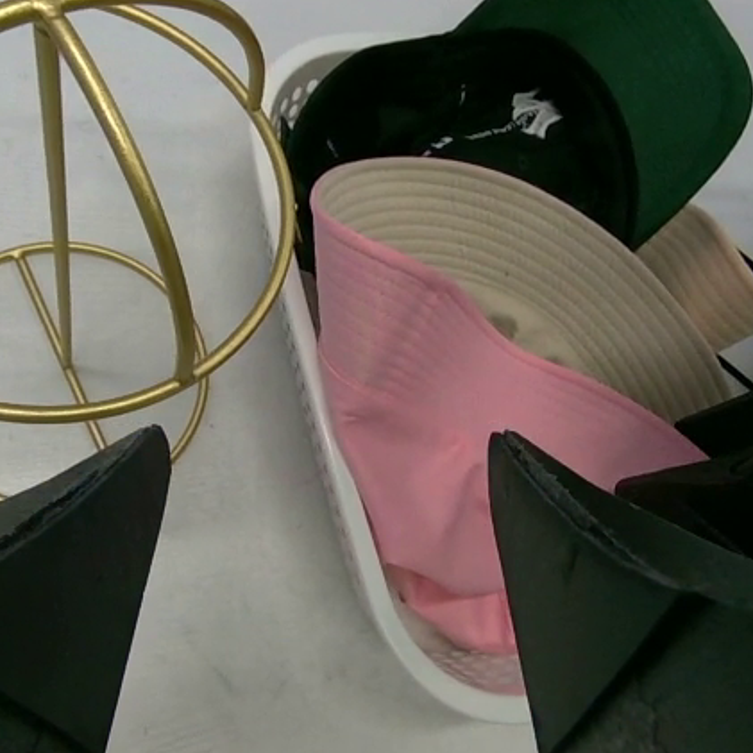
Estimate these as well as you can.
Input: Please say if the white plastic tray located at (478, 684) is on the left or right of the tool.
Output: Right, judging by the image.
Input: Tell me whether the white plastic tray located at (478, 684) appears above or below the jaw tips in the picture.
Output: The white plastic tray located at (478, 684) appears below the jaw tips in the picture.
